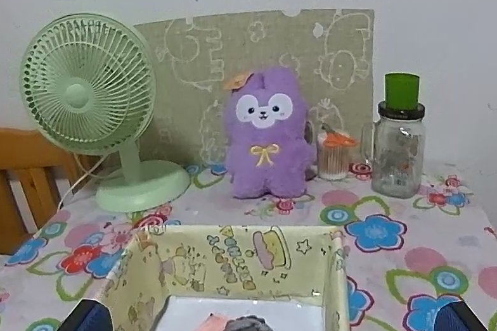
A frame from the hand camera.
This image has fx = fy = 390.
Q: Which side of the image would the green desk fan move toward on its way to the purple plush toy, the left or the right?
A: Right
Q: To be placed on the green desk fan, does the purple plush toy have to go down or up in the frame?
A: Up
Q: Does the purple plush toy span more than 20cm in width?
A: Nope
